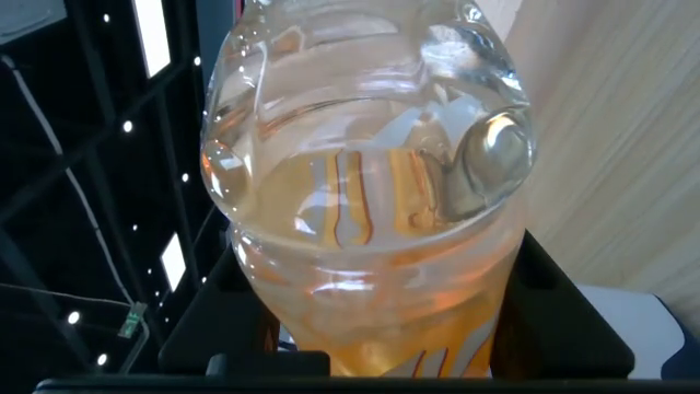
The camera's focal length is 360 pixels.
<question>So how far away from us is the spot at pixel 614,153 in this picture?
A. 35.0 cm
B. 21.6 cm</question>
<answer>B.</answer>
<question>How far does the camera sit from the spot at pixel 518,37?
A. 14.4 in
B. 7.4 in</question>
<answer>A.</answer>
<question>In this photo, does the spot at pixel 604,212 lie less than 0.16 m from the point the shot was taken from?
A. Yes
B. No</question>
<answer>B.</answer>
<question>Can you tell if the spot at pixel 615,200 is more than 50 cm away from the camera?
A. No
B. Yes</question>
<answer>A.</answer>
